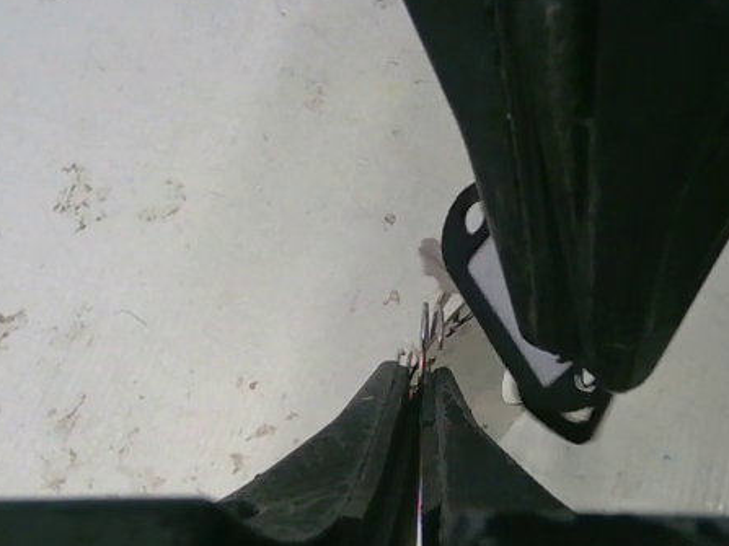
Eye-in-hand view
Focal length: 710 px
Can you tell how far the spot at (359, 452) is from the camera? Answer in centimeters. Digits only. 9.4
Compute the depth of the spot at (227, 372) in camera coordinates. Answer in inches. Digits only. 12.4
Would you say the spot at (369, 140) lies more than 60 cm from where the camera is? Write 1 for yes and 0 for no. 0
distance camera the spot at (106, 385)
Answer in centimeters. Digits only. 32.7
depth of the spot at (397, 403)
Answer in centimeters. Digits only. 11.7
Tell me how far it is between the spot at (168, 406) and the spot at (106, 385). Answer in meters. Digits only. 0.032
